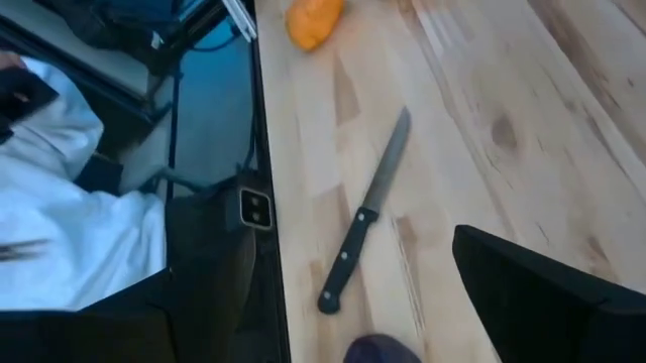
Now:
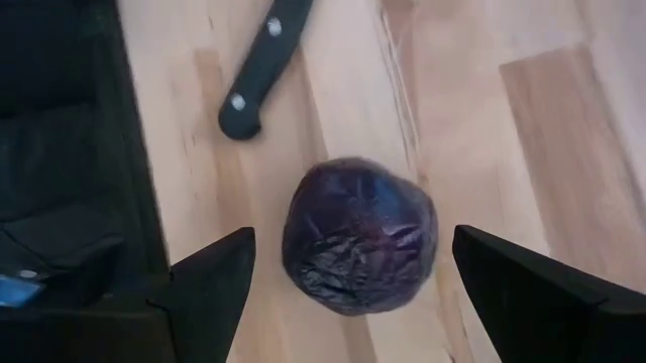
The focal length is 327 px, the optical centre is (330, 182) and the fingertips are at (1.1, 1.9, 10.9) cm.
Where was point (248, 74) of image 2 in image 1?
[331, 280]
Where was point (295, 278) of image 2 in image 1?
out of view
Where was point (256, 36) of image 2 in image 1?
[335, 260]
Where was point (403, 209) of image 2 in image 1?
out of view
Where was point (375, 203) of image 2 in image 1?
out of view
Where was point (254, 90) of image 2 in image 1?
[335, 288]
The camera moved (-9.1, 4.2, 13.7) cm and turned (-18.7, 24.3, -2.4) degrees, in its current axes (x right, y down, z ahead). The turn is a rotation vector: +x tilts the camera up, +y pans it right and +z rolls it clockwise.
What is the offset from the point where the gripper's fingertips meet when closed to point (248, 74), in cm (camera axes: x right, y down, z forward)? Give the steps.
Same point in image 1: (331, 280)
Lens distortion: small
Without the rotation = (331, 280) rotated by (18.7, -24.3, 2.4) degrees = (183, 170)
Disparity in y = 170 - 74 = 96 px
Pixels from centre = 170 - 182 = -12 px
Depth = (focal length * move down - pixels from centre * move ahead) / disparity = (327 * 4.2 - (-12) * 13.7) / 96 = (1373.4 - (-164.4)) / 96 = 1537.8 / 96 = 16.0 cm
Right of the camera = (x - centre x) * depth / focal length = (248 - 330) * 16.0 / 327 = -4.0 cm
Down from the camera = (y - centre y) * depth / focal length = (74 - 182) * 16.0 / 327 = -5.3 cm
From the fingertips = (right, down, depth) - fingertips = (-4.0, -5.3, 16.0) - (1.1, 1.9, 10.9) = (-5.1, -7.2, 5.1) cm
Would the fingertips close on that exact spot? no
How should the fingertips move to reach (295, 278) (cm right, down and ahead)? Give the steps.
Same point in image 1: out of view, so can't triangulate
Depth ≈ 12.4 cm
Right of the camera = (x - centre x) * depth / focal length = (295 - 330) * 12.4 / 327 = -1.3 cm
Down from the camera = (y - centre y) * depth / focal length = (278 - 182) * 12.4 / 327 = 3.6 cm
From the fingertips = (right, down, depth) - fingertips = (-1.3, 3.6, 12.4) - (1.1, 1.9, 10.9) = (-2.4, 1.7, 1.5) cm
Would the fingertips close on that exact spot? no
